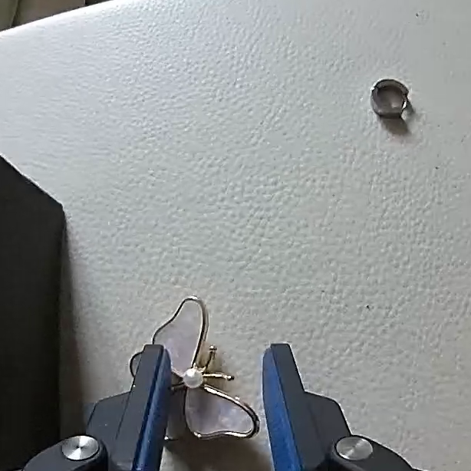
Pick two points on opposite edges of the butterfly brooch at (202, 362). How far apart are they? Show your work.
Real size ≈ 4.0 cm
Opposite edges: (191, 296), (215, 437)
Size in pixels = sqrt((215 - 191)^2 + (437 - 296)^2) = 143 px
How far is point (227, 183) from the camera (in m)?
0.14
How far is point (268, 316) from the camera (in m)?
0.13
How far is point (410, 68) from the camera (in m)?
0.14
